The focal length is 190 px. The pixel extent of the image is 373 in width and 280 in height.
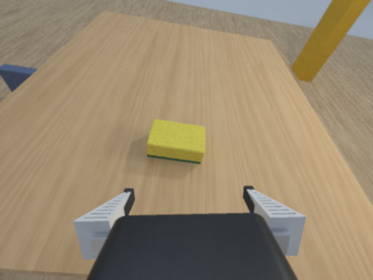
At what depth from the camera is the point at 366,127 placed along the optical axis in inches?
76.19

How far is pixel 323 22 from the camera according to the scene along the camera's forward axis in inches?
83.28

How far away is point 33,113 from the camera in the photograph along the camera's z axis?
35.5 centimetres

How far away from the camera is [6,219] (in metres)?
0.24

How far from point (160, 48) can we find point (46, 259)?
0.59m

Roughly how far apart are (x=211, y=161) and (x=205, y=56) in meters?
0.42

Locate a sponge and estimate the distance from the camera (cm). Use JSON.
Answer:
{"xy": [176, 141], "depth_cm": 31.3}

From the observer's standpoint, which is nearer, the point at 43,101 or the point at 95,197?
the point at 95,197

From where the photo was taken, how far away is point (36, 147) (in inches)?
12.16

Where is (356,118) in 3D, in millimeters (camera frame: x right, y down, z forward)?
(1855, -234, 2025)

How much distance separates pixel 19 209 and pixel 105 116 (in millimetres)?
201

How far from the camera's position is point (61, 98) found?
1.283 ft

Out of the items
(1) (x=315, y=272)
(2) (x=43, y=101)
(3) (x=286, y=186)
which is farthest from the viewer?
(2) (x=43, y=101)

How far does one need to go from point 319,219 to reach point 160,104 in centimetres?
36.6

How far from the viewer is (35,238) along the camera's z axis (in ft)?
0.75

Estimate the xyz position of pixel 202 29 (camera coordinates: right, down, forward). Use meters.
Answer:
(0.068, -0.459, 0.773)

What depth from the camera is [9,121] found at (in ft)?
1.10

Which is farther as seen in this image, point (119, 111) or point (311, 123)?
point (311, 123)
